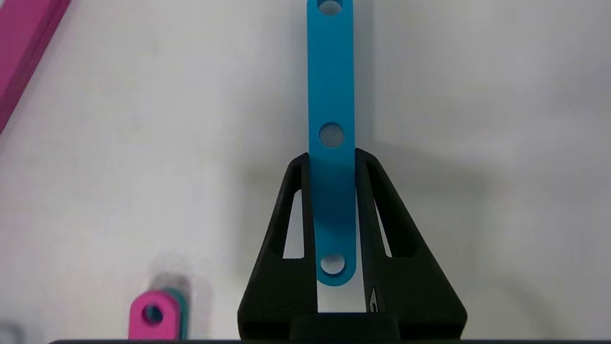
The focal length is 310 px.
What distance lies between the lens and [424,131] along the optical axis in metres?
0.131

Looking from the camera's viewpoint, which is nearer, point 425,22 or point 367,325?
point 367,325

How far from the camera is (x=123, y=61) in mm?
136

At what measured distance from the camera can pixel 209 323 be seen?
13.7 centimetres

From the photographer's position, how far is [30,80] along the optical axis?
137mm

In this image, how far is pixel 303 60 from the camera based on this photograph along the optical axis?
0.132 metres

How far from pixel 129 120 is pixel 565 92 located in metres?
0.186

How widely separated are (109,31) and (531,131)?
18.6cm

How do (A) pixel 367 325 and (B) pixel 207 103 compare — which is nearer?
(A) pixel 367 325

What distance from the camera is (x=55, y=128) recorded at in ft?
0.452

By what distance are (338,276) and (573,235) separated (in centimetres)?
10.0

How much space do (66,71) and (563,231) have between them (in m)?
0.226

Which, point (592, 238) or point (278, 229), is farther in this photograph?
point (592, 238)

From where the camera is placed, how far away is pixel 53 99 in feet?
0.451

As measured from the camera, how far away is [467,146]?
130 millimetres

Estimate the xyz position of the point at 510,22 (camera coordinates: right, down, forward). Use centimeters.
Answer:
(8.4, -6.4, 12.8)

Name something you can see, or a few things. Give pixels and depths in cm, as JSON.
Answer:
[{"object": "flat light-blue holed strip", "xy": [331, 96], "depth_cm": 11.8}]

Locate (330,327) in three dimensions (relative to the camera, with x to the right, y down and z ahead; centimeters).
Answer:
(0.4, 3.0, 6.0)
